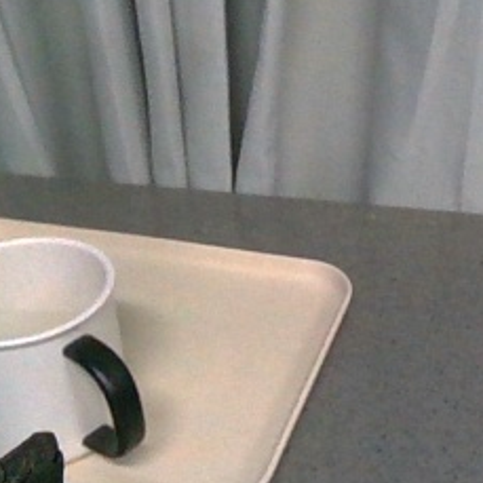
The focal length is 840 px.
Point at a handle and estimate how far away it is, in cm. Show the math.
Location: (119, 437)
Opposite edges: (93, 337), (120, 455)
Size in pixels = sqrt((120 - 93)**2 + (455 - 337)**2) = 121 px
Actual size ~ 5.9 cm
Depth = focal length * actual size / size in pixels = 840 * 5.9 / 121 = 41.0 cm
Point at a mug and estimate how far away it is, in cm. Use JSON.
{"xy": [15, 317], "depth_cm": 46.0}
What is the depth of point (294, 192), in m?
0.70
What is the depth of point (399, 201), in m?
0.67
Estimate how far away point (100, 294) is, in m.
0.44
